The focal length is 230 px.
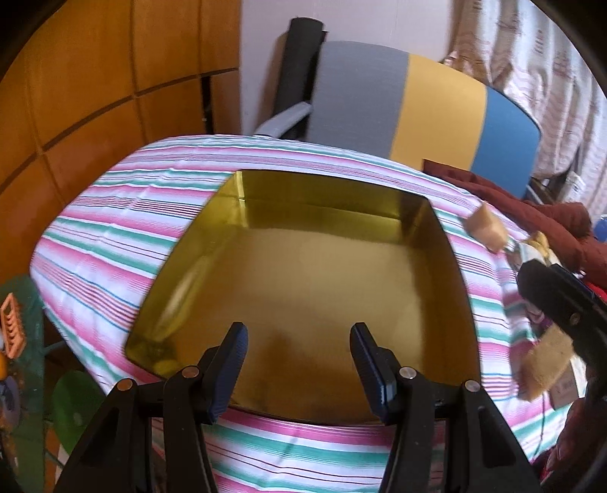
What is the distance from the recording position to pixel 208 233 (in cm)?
24.7

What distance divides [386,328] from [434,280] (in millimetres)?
89

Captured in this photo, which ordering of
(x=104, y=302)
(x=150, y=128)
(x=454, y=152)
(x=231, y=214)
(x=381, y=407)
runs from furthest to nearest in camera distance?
(x=454, y=152) → (x=150, y=128) → (x=231, y=214) → (x=104, y=302) → (x=381, y=407)

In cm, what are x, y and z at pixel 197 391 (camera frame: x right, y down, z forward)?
(-3.5, 4.5, 6.8)

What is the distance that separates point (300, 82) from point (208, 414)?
1.158 metres

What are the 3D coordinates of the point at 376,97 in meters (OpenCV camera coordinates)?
(0.313, -0.671, 0.719)

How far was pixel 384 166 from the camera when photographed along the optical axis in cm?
42.7

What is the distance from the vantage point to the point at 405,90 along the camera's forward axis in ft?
2.163

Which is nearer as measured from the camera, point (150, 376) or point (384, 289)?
point (150, 376)

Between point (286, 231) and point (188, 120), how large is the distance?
0.890 m

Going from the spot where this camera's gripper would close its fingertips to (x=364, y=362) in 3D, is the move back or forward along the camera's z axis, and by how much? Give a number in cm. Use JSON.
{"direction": "back", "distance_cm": 4.2}

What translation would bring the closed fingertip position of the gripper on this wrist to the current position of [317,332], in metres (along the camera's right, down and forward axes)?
(0.017, 0.026, 0.071)

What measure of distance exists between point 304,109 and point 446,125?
1.932 feet

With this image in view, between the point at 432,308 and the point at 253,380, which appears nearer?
the point at 253,380

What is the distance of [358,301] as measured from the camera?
224mm

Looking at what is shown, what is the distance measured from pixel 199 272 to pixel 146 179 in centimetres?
29.3

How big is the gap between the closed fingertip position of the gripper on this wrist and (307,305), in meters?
0.089

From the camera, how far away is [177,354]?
0.579ft

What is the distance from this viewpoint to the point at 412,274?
0.250 metres

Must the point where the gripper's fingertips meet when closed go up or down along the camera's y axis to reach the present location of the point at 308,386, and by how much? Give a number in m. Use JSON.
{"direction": "down", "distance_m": 0.063}

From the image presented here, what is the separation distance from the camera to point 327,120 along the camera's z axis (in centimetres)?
84.0

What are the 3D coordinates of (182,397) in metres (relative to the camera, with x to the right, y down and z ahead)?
(-0.038, 0.043, 0.060)

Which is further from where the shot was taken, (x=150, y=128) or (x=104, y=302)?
(x=150, y=128)

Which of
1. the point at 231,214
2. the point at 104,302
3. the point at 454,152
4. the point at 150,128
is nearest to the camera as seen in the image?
the point at 104,302

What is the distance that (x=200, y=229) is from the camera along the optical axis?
22.9 centimetres

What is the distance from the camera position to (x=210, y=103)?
842 mm

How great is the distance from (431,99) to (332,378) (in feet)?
3.355
